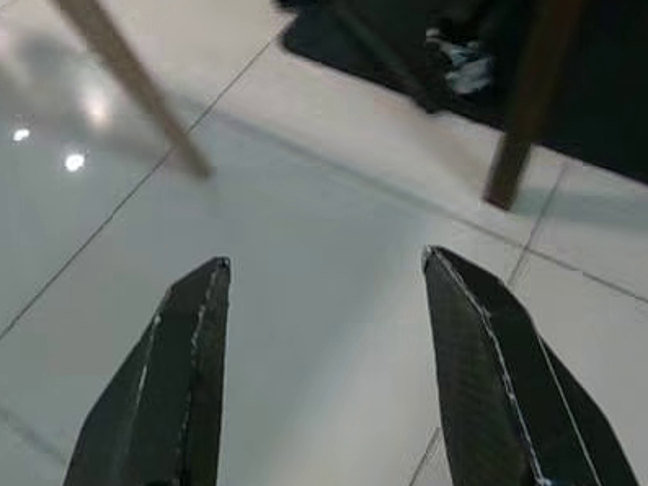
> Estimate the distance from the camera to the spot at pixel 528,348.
roughly 3.3 in
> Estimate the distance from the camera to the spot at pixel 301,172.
roughly 39.2 in
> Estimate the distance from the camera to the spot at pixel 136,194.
roughly 38.6 in
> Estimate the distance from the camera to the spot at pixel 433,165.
roughly 39.5 in
